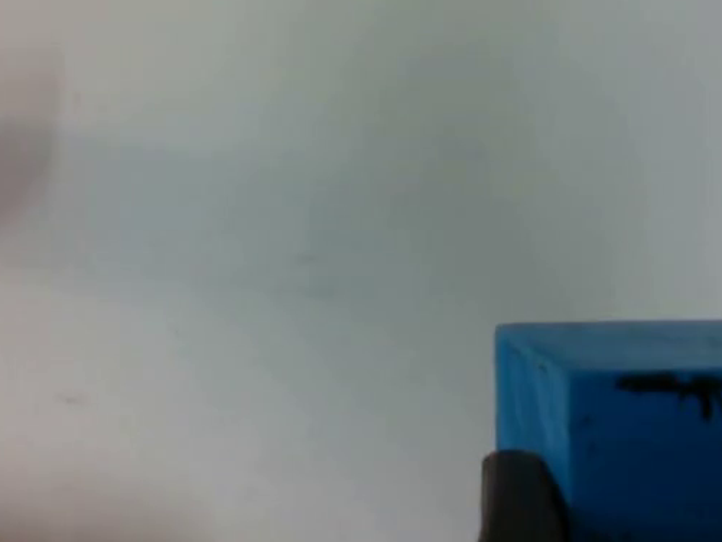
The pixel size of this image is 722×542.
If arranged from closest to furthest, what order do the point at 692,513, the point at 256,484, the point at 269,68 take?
the point at 692,513 < the point at 256,484 < the point at 269,68

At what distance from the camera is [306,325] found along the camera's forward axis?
345 millimetres

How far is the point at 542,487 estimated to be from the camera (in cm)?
10.2

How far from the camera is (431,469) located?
333 millimetres

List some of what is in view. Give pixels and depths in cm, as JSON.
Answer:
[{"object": "blue cube", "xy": [677, 432], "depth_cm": 9.8}]

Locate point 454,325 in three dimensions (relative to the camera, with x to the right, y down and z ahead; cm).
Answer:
(3.7, 2.2, 34.4)

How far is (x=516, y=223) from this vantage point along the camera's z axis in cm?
35.3

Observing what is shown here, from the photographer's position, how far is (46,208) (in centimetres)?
35.5

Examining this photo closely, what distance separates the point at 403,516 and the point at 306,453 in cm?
4.3

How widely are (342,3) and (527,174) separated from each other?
10.6 cm

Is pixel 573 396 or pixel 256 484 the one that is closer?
pixel 573 396

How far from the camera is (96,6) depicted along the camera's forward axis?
0.372 metres

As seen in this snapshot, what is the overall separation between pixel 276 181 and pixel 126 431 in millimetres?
113

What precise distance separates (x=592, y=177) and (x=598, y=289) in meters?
0.047

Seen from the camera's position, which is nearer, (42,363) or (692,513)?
(692,513)

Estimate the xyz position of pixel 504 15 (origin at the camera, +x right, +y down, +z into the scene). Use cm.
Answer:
(6.1, -10.8, 37.1)

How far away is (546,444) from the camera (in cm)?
11.1

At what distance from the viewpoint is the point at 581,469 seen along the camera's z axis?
0.099m
